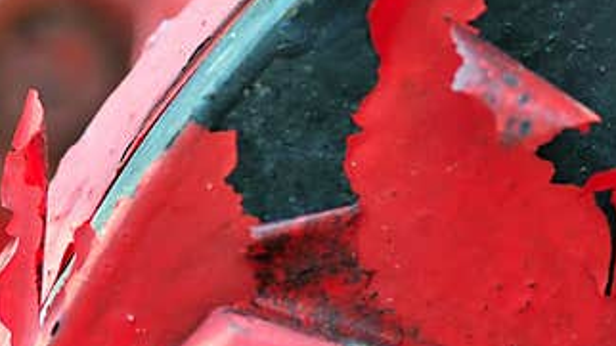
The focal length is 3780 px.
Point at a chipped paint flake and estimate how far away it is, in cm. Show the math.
Pixel: (513, 94)
Endpoints: (452, 43), (582, 129)
Apparent span = √((582 - 452)² + (129 - 43)²) = 156 px
True span ≈ 1.1 cm
Depth = focal length · true span / apparent span = 3780 · 1.1 / 156 = 26.7 cm
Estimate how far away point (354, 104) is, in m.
0.271
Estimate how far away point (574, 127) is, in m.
0.269
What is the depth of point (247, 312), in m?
0.274
